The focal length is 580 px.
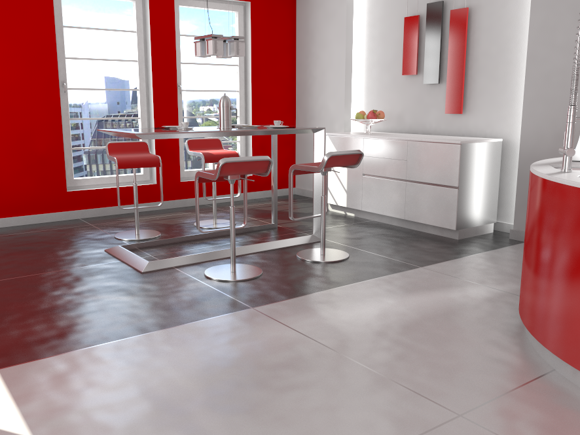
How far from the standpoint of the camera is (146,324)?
320cm

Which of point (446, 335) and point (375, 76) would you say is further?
point (375, 76)

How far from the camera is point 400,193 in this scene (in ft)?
18.6

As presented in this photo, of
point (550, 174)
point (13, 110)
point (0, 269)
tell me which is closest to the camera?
point (550, 174)

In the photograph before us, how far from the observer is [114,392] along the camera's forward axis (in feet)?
8.03

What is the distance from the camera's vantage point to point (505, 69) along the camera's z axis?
17.6ft

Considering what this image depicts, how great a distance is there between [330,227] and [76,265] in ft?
7.98

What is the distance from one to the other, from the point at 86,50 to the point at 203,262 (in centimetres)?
301

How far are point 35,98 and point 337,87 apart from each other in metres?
3.34

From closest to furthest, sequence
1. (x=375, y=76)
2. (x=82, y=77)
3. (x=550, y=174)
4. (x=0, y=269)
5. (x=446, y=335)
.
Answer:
(x=550, y=174), (x=446, y=335), (x=0, y=269), (x=82, y=77), (x=375, y=76)

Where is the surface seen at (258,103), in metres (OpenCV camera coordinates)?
(-0.40, -1.43, 7.26)

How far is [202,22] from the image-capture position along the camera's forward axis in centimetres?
677

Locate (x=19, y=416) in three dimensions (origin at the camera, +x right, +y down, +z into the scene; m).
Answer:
(-1.06, 0.78, 2.26)

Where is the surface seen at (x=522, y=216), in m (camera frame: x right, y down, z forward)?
(2.05, -0.01, 5.17)

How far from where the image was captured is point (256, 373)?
2.63m

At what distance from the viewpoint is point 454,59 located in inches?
225

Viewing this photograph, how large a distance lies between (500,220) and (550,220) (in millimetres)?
3062

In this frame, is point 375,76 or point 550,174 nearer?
point 550,174

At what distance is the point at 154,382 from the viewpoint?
8.34 feet

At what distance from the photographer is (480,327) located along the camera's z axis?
3188 millimetres

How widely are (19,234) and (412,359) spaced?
4087mm

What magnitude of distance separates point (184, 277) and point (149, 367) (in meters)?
1.41
